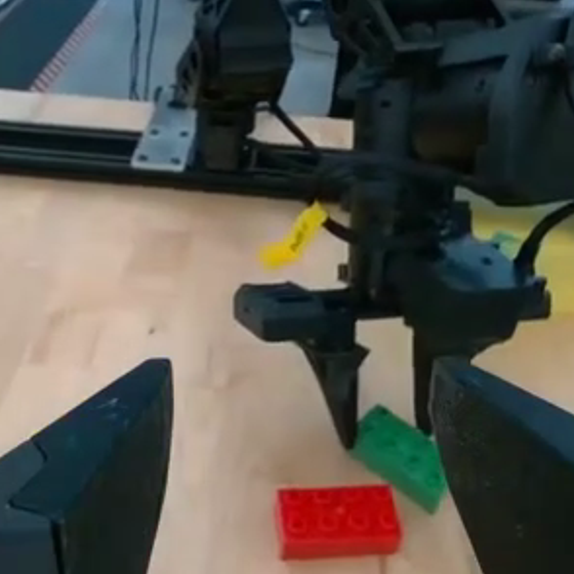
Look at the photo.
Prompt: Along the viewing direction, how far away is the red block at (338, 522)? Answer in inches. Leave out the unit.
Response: 13

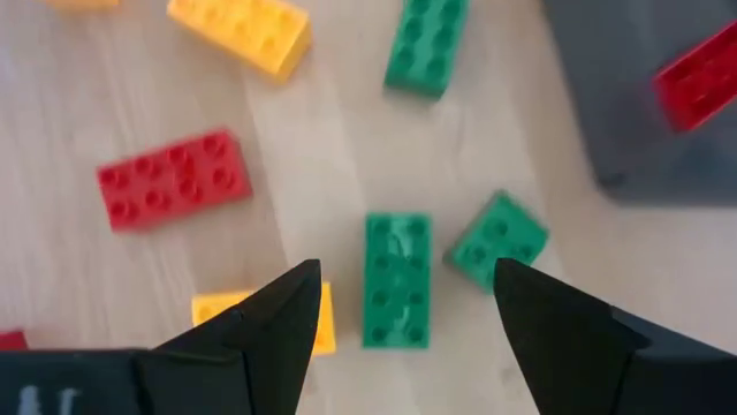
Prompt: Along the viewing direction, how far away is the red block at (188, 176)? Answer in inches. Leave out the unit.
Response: 7

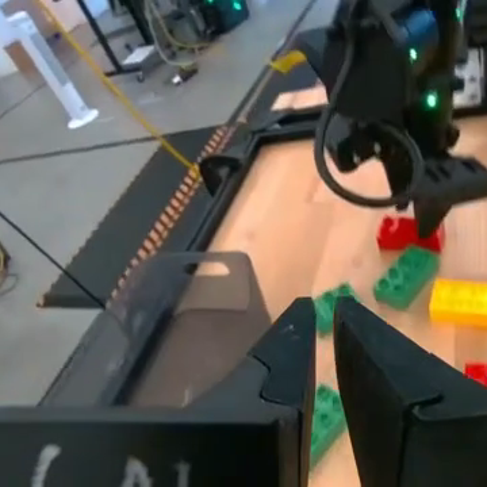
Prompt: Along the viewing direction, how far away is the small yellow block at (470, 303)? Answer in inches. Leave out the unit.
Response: 14

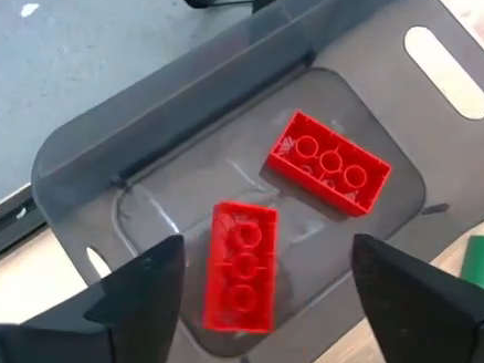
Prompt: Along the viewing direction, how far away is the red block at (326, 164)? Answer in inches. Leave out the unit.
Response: 8

